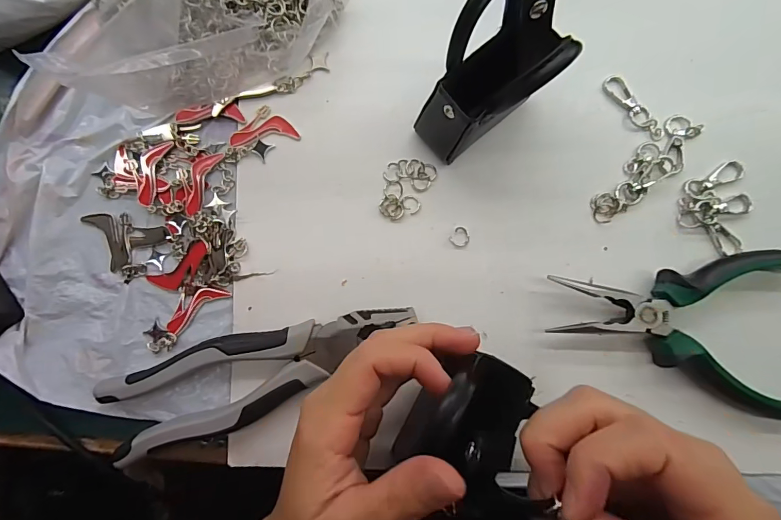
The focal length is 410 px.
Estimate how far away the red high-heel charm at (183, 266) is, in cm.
27.0
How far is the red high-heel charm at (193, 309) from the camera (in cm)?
27.2
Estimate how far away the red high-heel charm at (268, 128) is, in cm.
28.2
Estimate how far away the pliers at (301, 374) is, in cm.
25.6
